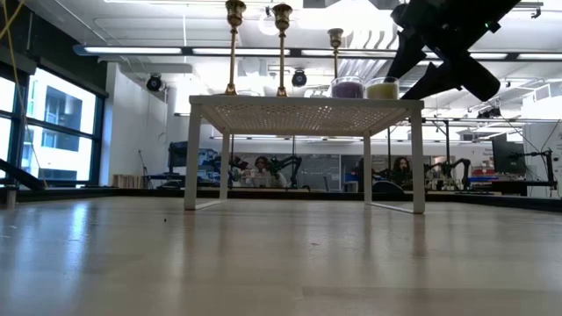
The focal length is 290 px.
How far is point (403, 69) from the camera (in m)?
0.439
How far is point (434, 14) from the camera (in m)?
0.317
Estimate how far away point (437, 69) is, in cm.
35.5
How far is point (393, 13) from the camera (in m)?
0.427
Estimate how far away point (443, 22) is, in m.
0.313
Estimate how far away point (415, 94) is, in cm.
40.1
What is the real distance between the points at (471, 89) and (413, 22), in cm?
10.4
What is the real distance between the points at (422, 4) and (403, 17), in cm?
3.0
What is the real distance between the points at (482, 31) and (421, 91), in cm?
9.5
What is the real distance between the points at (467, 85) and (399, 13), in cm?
16.3
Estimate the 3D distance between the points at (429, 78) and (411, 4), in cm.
9.4
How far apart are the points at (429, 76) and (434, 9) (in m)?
0.086
